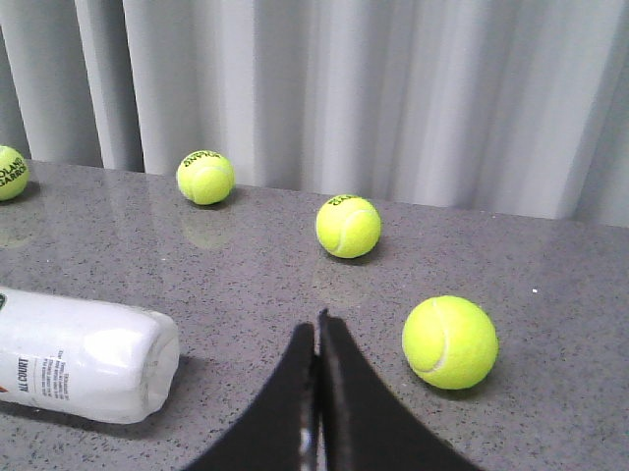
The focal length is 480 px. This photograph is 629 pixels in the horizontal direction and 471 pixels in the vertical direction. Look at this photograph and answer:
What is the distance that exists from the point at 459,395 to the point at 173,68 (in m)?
0.513

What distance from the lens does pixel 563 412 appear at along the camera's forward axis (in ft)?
1.134

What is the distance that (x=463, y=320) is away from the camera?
1.102 ft

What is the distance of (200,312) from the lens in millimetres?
424

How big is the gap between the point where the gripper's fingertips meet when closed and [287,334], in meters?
0.294

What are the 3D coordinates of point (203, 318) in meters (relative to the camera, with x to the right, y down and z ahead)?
(-0.093, 0.081, 0.418)

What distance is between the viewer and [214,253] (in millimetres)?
508

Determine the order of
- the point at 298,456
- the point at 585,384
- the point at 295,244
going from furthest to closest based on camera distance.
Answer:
the point at 295,244 → the point at 585,384 → the point at 298,456

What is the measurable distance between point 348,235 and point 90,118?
18.01 inches

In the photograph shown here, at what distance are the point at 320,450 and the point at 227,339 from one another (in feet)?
1.037

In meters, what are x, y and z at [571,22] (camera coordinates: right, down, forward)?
(0.280, -0.218, 0.525)

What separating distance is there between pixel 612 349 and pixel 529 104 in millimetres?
306

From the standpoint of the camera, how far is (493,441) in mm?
323

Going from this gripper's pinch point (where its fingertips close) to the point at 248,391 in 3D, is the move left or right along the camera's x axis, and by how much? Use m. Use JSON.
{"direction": "left", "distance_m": 0.049}

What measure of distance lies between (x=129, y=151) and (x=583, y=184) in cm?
61.0

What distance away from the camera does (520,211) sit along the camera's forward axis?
2.096ft

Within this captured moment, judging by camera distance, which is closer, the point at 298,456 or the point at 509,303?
the point at 298,456

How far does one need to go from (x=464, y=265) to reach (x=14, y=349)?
403 millimetres

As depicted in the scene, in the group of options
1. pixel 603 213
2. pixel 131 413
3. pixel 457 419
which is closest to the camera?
pixel 131 413

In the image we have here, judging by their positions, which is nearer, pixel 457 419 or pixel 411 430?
pixel 411 430

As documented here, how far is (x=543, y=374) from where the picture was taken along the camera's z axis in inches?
14.86

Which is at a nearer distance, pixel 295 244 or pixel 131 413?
pixel 131 413

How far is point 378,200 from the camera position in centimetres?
63.9

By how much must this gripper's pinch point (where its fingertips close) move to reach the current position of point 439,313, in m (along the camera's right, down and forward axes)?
(0.087, 0.031, 0.225)

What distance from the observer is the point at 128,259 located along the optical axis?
19.41 inches

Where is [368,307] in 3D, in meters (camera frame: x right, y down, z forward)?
(0.051, 0.076, 0.439)

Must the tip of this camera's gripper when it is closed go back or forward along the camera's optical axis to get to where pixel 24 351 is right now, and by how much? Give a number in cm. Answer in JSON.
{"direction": "forward", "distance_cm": 17.6}
